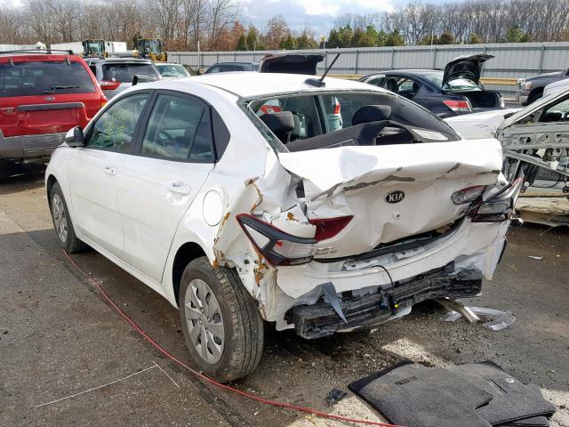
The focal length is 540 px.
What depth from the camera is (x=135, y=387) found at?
3.23 metres

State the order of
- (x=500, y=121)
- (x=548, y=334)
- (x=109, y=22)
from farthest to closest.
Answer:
(x=109, y=22) > (x=500, y=121) > (x=548, y=334)

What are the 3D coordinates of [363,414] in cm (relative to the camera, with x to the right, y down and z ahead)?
(43, 109, 296)

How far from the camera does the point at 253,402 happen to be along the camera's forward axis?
10.1 feet

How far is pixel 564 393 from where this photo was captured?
3.14 metres

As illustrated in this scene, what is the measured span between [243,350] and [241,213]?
0.80m

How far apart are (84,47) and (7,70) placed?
3157 centimetres

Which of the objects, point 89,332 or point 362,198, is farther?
point 89,332

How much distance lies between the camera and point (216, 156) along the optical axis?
323 centimetres

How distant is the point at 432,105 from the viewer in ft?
32.0

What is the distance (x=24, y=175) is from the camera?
9.72 m

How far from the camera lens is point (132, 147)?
4.05 meters

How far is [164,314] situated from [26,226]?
327 centimetres

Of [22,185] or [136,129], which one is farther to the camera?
[22,185]

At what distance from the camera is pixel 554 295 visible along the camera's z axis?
15.0ft

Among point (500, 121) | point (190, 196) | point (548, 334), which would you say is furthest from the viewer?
point (500, 121)

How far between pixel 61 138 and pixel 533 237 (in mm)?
6811

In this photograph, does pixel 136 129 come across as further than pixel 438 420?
Yes

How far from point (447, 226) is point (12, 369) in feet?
9.53

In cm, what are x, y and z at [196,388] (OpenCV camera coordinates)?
(-52, 103, 321)

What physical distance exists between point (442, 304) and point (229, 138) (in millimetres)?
2008

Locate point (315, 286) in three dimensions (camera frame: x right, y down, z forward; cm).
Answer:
(16, 38, 287)

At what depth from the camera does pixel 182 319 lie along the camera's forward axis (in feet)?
11.3
